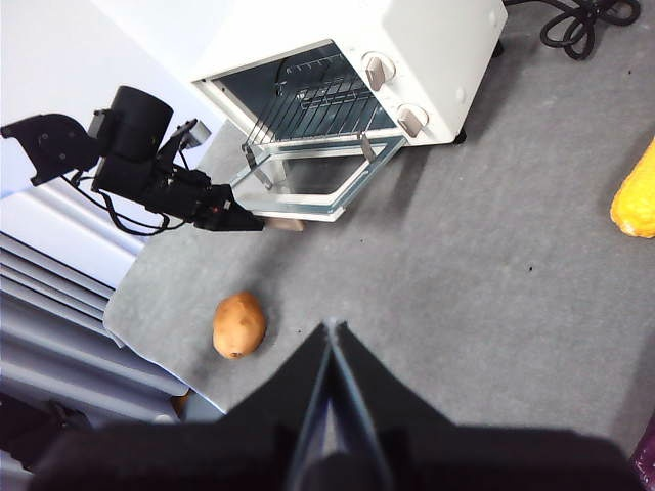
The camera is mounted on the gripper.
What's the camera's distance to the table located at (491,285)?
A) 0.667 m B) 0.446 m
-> B
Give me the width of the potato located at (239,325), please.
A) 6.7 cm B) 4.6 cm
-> A
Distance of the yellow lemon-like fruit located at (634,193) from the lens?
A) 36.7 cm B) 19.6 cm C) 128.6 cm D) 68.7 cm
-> A
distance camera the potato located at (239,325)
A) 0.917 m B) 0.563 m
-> B
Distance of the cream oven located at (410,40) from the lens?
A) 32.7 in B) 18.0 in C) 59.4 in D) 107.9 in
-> B
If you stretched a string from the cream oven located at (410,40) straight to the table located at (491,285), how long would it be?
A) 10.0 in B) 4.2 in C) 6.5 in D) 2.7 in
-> A
